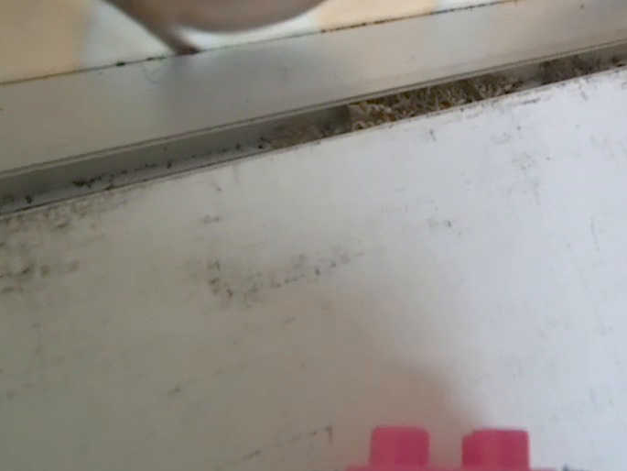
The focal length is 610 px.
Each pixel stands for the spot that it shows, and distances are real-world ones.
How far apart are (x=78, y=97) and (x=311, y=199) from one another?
55 mm

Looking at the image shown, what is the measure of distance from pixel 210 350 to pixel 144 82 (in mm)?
61

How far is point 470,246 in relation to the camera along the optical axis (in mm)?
136

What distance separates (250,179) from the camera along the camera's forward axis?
0.14 meters

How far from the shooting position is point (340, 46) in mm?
158

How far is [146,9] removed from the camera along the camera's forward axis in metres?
0.14

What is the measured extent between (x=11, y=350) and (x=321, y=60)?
85 millimetres

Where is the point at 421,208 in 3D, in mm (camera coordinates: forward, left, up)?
(138, -25, 6)

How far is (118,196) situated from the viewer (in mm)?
132

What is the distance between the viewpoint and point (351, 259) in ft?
0.44

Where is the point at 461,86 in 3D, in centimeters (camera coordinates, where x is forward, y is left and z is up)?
(15.2, -3.9, 3.6)

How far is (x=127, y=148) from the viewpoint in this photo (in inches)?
5.57

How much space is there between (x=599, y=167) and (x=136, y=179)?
10.9 cm

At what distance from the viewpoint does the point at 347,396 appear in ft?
0.41

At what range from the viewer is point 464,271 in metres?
0.14

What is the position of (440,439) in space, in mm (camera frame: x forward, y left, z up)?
(125, -26, -38)
